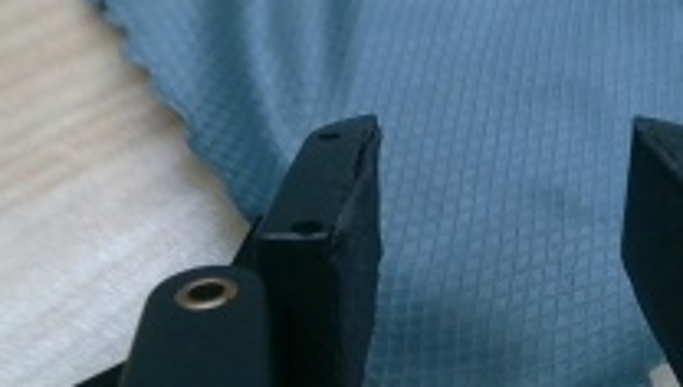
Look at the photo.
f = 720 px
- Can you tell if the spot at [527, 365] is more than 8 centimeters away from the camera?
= Yes
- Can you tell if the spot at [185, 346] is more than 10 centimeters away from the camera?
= No
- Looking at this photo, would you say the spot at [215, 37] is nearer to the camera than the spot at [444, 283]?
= No
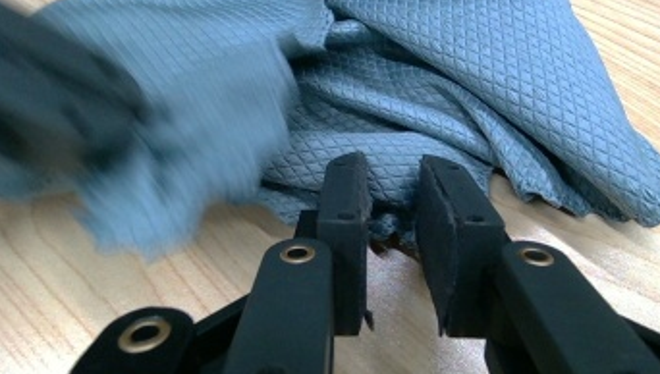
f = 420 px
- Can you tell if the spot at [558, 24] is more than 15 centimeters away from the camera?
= No
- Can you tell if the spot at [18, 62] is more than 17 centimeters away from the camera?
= No
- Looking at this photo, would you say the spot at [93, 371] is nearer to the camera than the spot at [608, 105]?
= Yes
